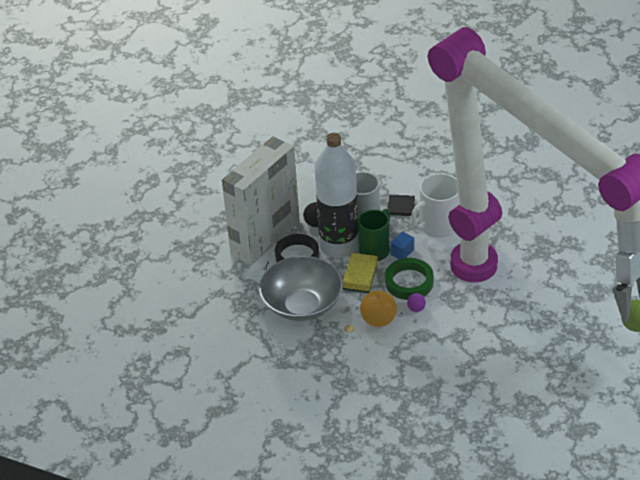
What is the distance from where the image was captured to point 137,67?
401.0cm

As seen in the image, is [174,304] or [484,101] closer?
[174,304]

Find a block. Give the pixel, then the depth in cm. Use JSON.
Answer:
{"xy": [402, 245], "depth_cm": 345.3}

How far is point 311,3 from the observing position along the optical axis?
417.2 centimetres

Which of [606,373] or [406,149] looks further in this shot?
[406,149]

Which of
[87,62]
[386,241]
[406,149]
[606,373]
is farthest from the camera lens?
[87,62]

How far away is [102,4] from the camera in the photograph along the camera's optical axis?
13.817 feet

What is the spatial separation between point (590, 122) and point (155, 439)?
134.1cm

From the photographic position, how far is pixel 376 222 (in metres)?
3.48

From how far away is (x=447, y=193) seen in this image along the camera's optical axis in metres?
3.54

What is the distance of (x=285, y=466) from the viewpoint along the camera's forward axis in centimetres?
308.4

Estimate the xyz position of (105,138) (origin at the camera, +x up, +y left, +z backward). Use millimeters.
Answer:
(244, 517, -3816)

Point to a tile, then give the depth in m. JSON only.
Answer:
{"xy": [401, 204], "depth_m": 3.588}

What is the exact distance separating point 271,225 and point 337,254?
158 mm

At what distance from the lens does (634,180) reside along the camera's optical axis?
2.94 m

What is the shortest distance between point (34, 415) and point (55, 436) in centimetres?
7.5

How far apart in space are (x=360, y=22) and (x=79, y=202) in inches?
36.54

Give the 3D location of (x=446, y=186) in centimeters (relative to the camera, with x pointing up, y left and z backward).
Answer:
(11.9, -28.1, -352.5)

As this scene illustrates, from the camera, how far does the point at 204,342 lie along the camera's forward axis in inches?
130.99
